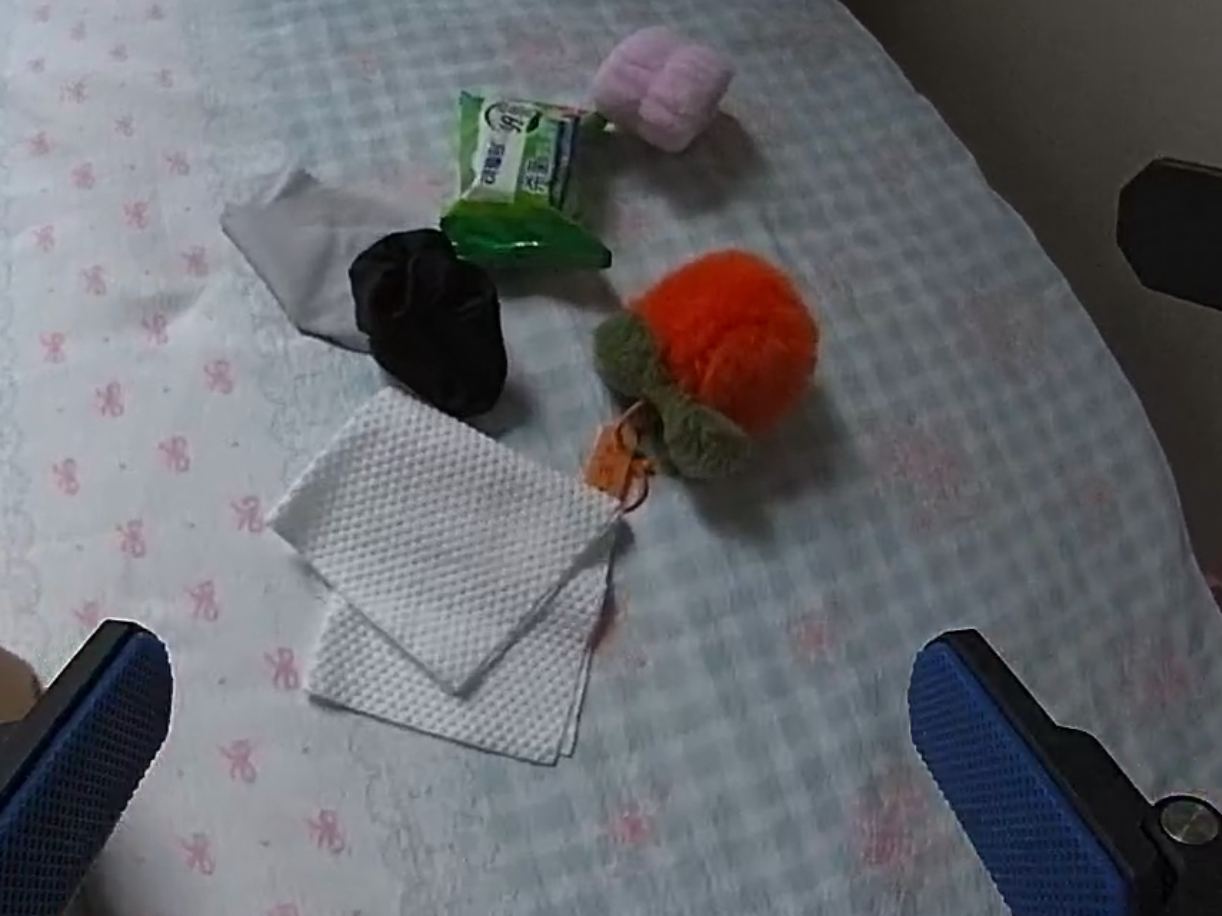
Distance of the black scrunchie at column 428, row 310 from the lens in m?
0.323 meters

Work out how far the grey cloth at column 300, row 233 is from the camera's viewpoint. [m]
0.376 meters

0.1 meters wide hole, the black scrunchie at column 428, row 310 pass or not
yes

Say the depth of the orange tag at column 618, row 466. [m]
0.343 meters

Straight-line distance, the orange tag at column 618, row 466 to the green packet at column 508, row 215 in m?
0.111 meters

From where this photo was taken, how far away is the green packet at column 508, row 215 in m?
0.356 meters

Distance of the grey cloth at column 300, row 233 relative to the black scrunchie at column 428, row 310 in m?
0.092 meters

